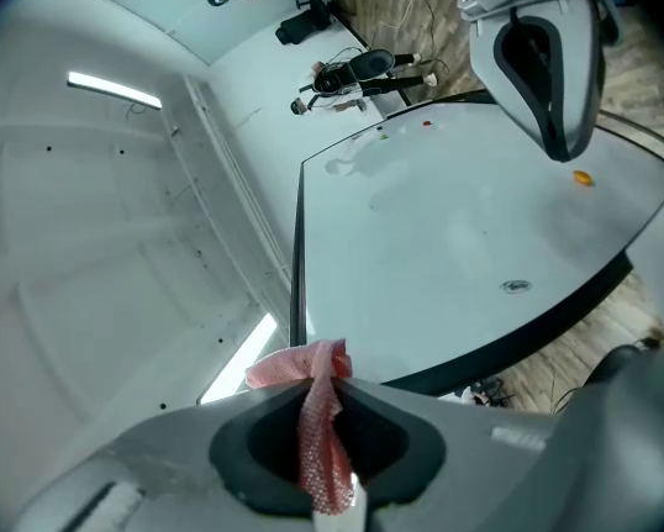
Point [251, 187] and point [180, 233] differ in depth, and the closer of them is point [180, 233].
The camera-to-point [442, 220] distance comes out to 208 millimetres.
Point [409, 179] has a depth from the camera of 312 millimetres.
